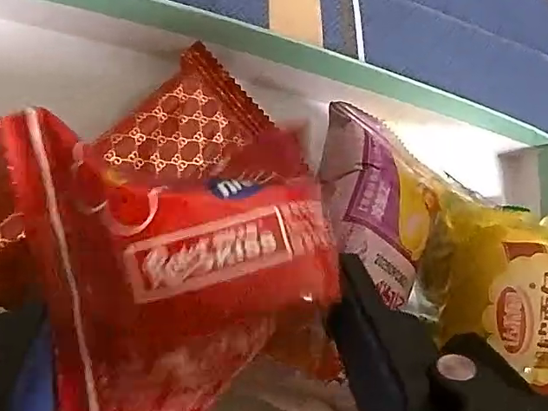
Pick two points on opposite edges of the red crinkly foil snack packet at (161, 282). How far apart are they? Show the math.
True size ≈ 5.3 cm
Edges: (48, 306), (333, 247)
Size in pixels = √((333 − 48)² + (306 − 247)²) = 291 px
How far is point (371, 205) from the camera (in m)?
0.16
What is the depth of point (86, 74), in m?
0.18
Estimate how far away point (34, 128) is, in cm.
9.8
